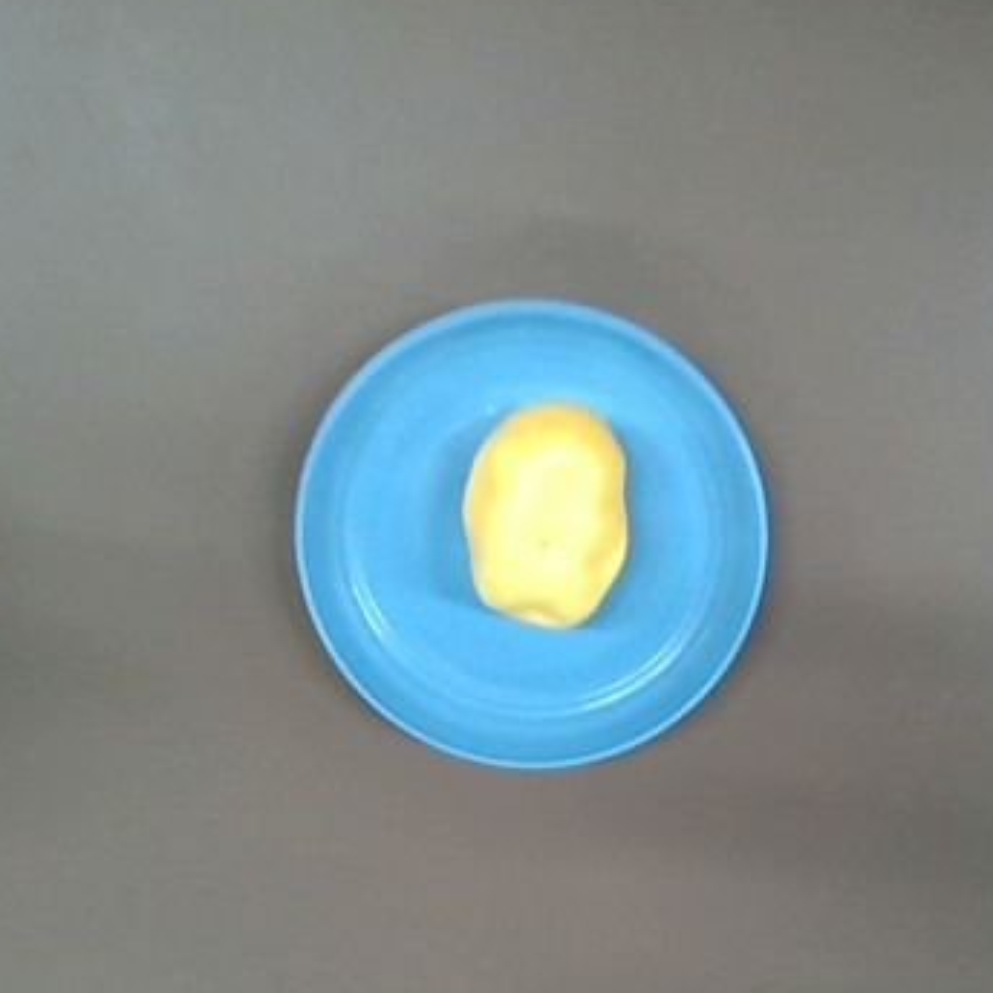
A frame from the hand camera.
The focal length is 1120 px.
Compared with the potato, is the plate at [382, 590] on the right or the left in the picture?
left

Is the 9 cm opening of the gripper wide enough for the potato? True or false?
True.

